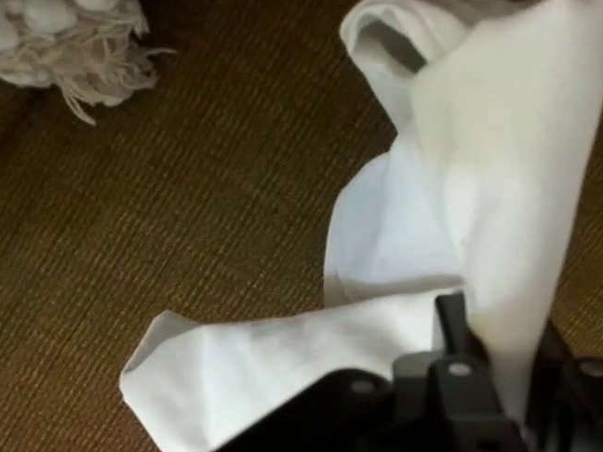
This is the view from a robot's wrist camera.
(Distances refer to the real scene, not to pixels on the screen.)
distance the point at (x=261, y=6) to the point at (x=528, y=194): 8 inches
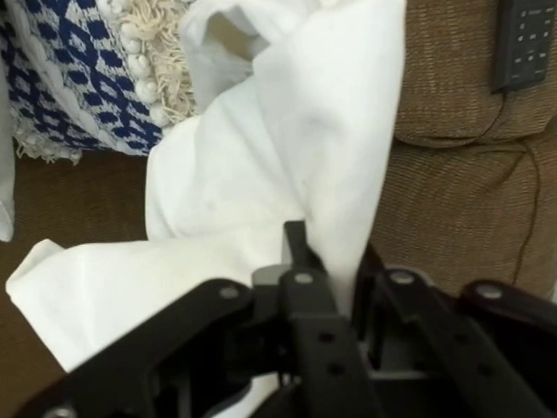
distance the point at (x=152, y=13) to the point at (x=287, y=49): 8 inches
